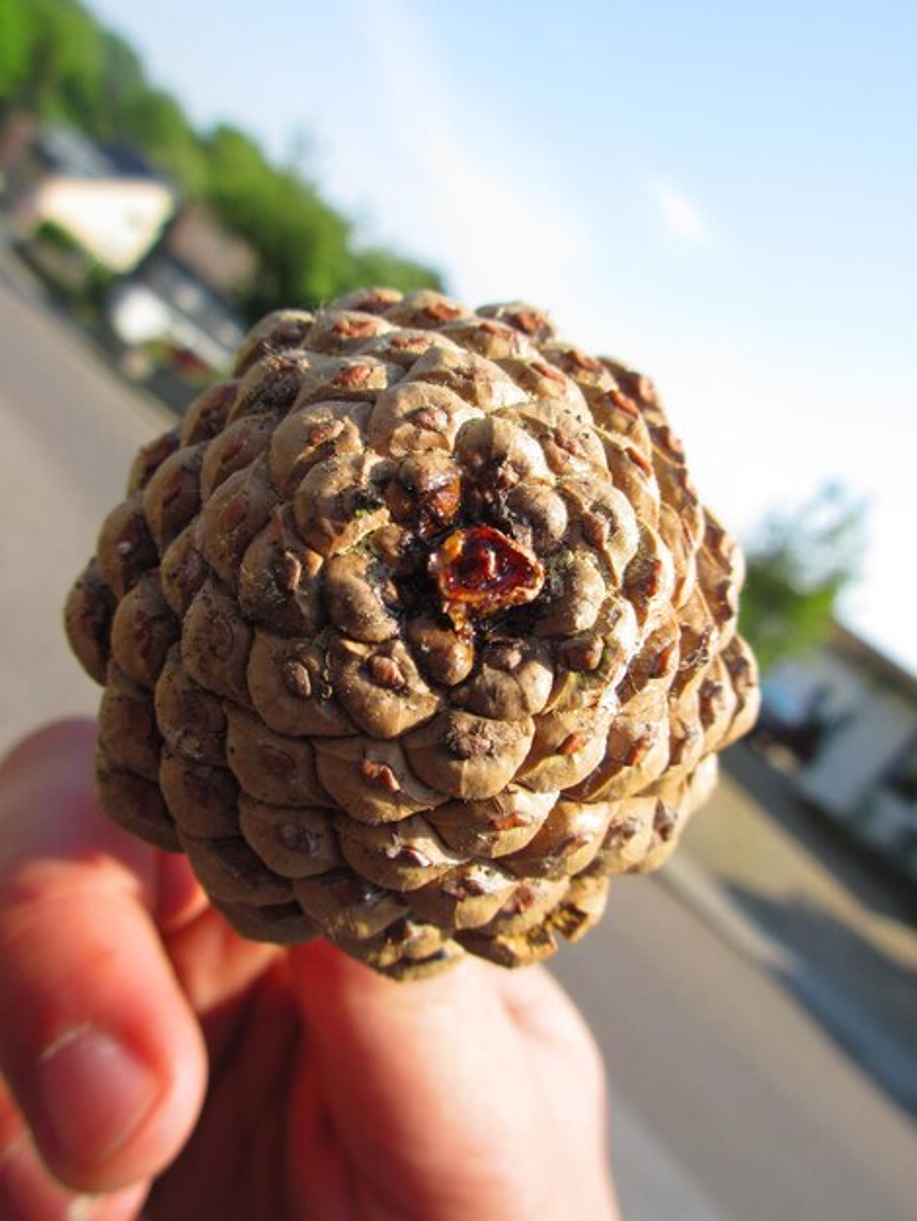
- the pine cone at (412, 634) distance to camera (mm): 104
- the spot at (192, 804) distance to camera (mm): 106
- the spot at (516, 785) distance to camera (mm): 105
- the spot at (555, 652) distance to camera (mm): 104
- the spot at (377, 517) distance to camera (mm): 104
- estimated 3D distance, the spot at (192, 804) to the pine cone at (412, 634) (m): 0.024
